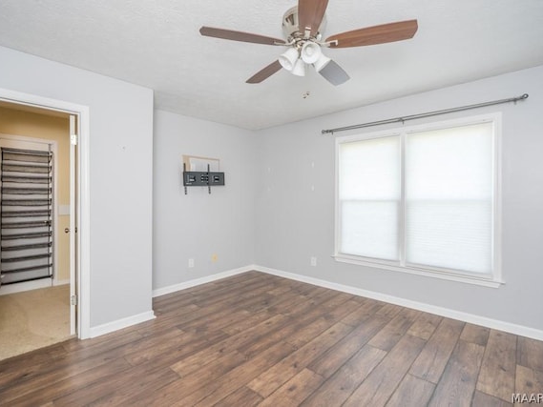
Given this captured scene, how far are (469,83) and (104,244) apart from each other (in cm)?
427

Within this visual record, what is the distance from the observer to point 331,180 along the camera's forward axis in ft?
13.5

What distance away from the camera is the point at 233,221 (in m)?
4.85

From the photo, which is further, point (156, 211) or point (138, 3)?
point (156, 211)

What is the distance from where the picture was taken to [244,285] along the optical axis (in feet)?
13.9

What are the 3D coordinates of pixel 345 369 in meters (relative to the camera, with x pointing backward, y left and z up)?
(-2.21, -0.60, -1.35)

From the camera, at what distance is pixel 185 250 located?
4148 mm

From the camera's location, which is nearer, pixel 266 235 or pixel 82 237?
pixel 82 237

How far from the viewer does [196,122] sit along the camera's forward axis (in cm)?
427

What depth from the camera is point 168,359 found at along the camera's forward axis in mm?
2314

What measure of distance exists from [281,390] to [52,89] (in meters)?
3.24

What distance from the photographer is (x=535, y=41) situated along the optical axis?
7.24ft

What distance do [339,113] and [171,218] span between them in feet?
9.62

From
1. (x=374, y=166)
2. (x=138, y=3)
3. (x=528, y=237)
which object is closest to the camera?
(x=138, y=3)

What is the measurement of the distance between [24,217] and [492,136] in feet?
20.5

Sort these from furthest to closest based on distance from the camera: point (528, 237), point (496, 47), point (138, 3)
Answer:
point (528, 237) > point (496, 47) > point (138, 3)

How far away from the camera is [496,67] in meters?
2.65

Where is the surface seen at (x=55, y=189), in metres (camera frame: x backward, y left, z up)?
(-4.30, 3.46, 0.23)

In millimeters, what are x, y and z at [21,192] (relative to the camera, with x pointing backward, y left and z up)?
(-4024, 3751, 172)

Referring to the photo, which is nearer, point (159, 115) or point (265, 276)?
point (159, 115)

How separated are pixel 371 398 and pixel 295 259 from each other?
273 centimetres

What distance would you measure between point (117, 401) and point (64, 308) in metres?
2.23

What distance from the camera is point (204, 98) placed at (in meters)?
3.43
